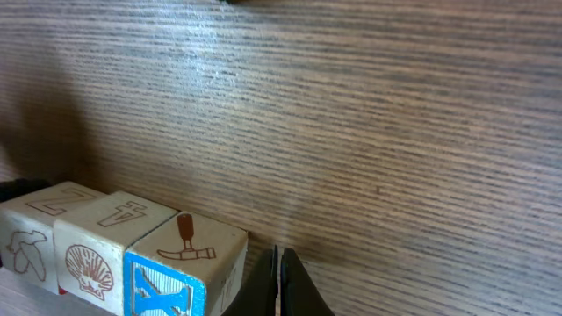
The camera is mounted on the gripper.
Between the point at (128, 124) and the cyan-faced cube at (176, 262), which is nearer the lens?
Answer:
The cyan-faced cube at (176, 262).
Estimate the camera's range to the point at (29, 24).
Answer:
0.116 m.
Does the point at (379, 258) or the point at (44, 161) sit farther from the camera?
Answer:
The point at (44, 161).
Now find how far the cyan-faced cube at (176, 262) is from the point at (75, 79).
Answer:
0.088 m.
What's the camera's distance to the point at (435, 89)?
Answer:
0.077 m.
